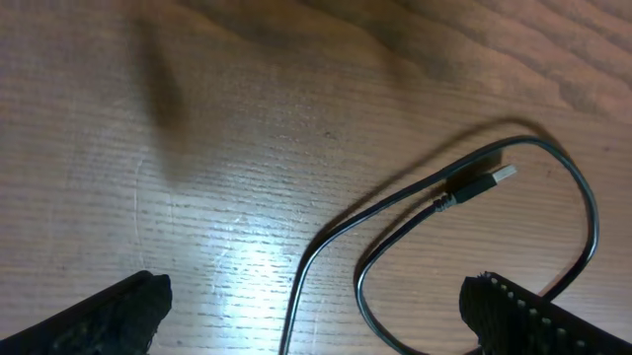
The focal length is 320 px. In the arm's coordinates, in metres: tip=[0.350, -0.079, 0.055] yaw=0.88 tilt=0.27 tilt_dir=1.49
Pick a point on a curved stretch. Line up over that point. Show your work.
Curved stretch: pixel (319, 243)
Going straight down, the gripper lands at: (286, 209)
Error right in the image ~ 0.017 m
Error up in the image ~ -0.020 m
Image right, in the arm's axes = (cos(yaw), sin(yaw)) = (cos(0.88), sin(0.88)) = (0.637, 0.771)
Image up, in the arm's axes = (-sin(yaw), cos(yaw)) = (-0.771, 0.637)
Move = error right * image right + error up * image up = 0.017 * (0.637, 0.771) + (-0.020) * (-0.771, 0.637) = (0.026, 0.000) m
Goal = tip + move = (0.350, -0.079) + (0.026, 0.000) = (0.376, -0.079) m
Distance to move = sqrt(0.026**2 + 0.000**2) = 0.026 m
Lined up before moving (within 0.02 m)? 0.026 >= 0.02, so no
